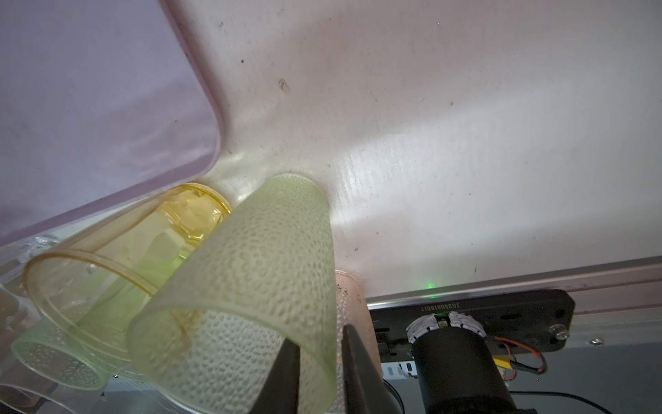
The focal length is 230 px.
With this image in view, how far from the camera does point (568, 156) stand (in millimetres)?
140

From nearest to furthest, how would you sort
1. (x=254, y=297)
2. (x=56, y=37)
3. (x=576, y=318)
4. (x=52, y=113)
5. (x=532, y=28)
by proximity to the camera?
(x=254, y=297)
(x=532, y=28)
(x=56, y=37)
(x=52, y=113)
(x=576, y=318)

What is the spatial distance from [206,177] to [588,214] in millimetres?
269

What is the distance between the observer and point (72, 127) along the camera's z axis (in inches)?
6.54

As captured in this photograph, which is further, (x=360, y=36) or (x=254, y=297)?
(x=360, y=36)

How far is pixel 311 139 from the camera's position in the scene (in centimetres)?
15.3

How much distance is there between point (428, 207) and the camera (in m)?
0.168

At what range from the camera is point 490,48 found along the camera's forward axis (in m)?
0.119

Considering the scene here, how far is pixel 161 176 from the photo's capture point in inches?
6.97

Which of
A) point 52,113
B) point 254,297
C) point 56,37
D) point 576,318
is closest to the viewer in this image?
point 254,297

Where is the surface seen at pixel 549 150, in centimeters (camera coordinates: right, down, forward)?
(14.0, -3.1, 14.0)

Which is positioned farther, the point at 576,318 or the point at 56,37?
the point at 576,318

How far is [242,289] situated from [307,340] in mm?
25

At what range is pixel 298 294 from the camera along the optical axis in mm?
82

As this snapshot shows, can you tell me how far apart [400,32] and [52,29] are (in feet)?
0.655

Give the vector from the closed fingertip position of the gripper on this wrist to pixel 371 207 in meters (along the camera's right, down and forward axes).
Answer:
(0.041, -0.050, 0.079)

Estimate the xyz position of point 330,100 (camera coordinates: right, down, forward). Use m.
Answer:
(0.008, -0.060, 0.140)

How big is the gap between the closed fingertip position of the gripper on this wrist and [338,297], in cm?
9.8

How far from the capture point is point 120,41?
0.135 metres

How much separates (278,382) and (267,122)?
13.1cm

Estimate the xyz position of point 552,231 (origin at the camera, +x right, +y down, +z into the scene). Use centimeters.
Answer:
(16.8, 1.7, 16.6)

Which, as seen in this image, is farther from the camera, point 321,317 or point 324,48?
point 324,48

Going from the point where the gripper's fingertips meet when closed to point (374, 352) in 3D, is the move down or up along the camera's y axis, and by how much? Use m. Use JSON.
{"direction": "down", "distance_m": 0.039}

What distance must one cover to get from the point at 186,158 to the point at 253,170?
0.049 m

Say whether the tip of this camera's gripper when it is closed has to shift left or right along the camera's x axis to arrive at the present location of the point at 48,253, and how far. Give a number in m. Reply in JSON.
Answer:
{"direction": "left", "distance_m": 0.117}

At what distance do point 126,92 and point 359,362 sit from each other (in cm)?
19.3

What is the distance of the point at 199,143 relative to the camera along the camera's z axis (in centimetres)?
16.1
